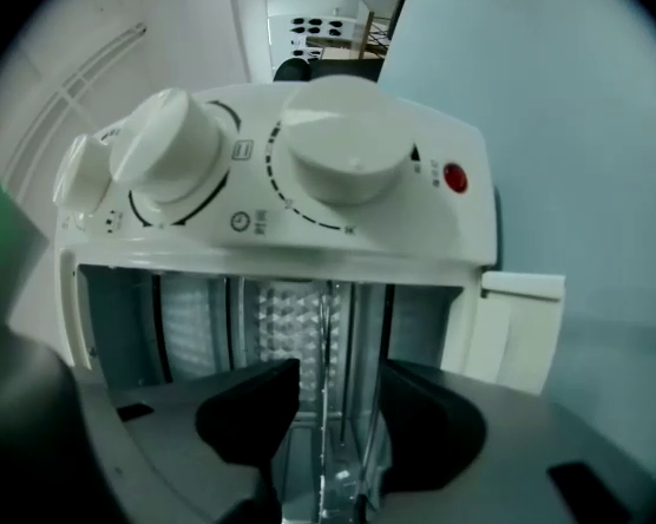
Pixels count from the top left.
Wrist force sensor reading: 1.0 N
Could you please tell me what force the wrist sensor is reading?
The wrist force sensor is reading 1.0 N.
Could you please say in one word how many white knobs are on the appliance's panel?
Three
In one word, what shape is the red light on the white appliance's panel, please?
Round
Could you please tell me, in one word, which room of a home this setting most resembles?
Kitchen
Tell me whether the spot at (328, 407) is closer to the camera than the spot at (471, 348).
no
From the camera's point of view, how much farther is the rack at pixel (325, 354) than the control knobs at pixel (340, 155)?
26.2 cm
